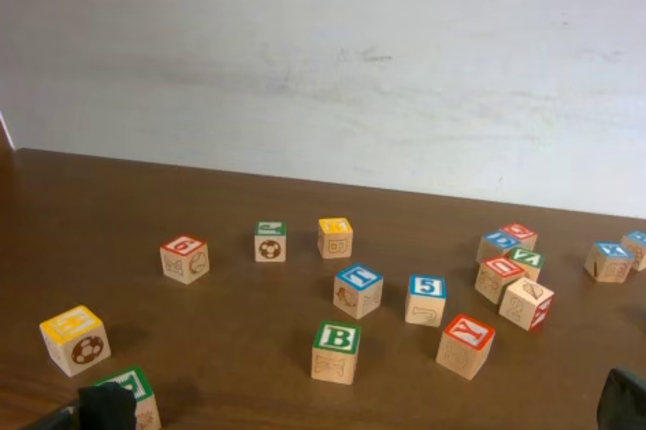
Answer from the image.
- how far do I still have to push forward to be even with the green-faced block at (336,337)
- 18.5 centimetres.
- Where does the cube at (74,334) sit laterally compared with the fingertips?
- Left: 18.8 centimetres.
- Right or left: which way to slide the gripper toward the green-faced block at (336,337)?
- Left.
- Forward distance along the gripper's axis, fingertips to the cube at (74,334)?
- 17.0 centimetres.
